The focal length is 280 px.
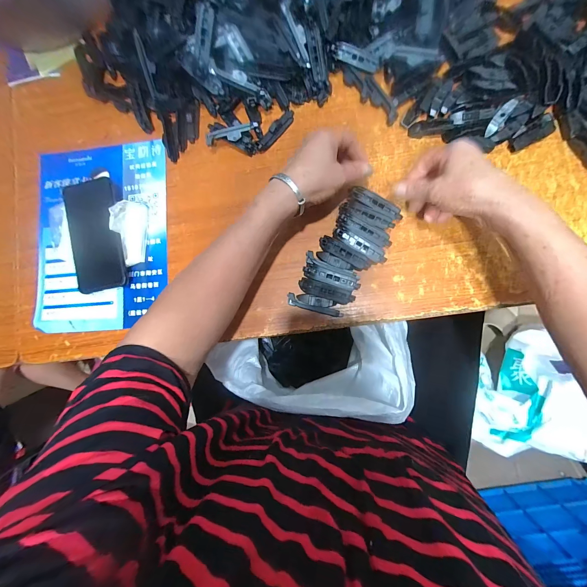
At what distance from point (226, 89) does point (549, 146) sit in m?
0.431

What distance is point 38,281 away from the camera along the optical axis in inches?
16.71

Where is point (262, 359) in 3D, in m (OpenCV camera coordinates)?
(-0.056, 0.121, 0.508)

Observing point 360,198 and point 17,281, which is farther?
point 17,281

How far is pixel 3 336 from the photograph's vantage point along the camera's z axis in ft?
1.460

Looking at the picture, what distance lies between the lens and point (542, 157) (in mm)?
354

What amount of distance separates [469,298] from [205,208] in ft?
1.232

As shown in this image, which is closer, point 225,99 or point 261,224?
point 261,224

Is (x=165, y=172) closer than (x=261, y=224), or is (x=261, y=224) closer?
(x=261, y=224)

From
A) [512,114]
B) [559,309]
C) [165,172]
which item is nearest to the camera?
[559,309]

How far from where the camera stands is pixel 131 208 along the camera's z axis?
0.403 m

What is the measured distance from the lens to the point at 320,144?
0.298 metres

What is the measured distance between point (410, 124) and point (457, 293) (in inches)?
9.38

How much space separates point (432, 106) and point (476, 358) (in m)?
0.397

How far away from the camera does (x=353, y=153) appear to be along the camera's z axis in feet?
1.104

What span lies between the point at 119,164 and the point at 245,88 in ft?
0.751

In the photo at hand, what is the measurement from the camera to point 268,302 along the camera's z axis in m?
0.381

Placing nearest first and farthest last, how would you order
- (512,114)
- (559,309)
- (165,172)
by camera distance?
(559,309) < (512,114) < (165,172)

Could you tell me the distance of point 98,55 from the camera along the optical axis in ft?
1.471

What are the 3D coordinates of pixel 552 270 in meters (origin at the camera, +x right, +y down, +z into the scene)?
(0.217, -0.019, 0.232)

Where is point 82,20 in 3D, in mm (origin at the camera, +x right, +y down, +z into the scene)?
(-338, -437, 443)

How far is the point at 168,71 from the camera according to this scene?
0.389m

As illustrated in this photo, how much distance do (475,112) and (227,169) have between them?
1.115 ft
